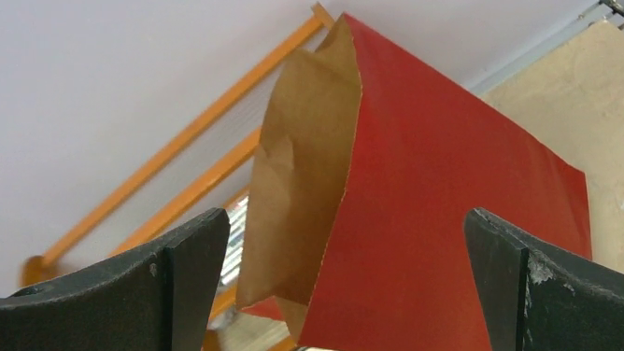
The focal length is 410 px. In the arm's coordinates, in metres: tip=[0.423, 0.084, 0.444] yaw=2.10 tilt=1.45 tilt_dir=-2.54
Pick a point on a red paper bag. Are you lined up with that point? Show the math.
Red paper bag: at (388, 153)
Spot straight below the gripper: (462, 296)
Error right in the image ≈ -0.012 m
Error up in the image ≈ 0.070 m
Image right, in the arm's axes = (cos(yaw), sin(yaw)) = (cos(2.10), sin(2.10)) = (-0.505, 0.863)
Image up, in the arm's axes = (-sin(yaw), cos(yaw)) = (-0.863, -0.505)
Move = error right * image right + error up * image up = -0.012 * (-0.505, 0.863) + 0.070 * (-0.863, -0.505) = (-0.054, -0.046) m
New position = tip + move = (0.423, 0.084) + (-0.054, -0.046) = (0.369, 0.038) m
Distance to move = sqrt((-0.054)^2 + (-0.046)^2) = 0.071 m
Lined up (within 0.02 m)? 0.071 >= 0.02, so no
